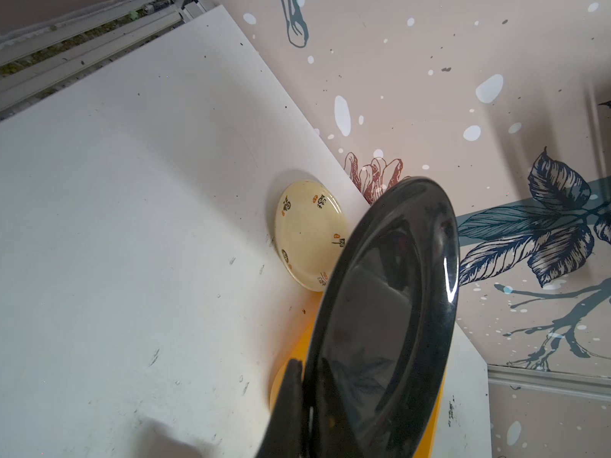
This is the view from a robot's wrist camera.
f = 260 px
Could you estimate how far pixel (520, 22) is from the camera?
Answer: It's 28.4 centimetres away.
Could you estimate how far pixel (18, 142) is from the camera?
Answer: It's 18.9 centimetres away.
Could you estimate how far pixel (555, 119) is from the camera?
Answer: It's 33.9 centimetres away.
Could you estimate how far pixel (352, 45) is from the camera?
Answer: It's 35.1 centimetres away.
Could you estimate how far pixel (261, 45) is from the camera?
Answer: It's 38.7 centimetres away.
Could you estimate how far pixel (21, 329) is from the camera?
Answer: It's 17.4 centimetres away.
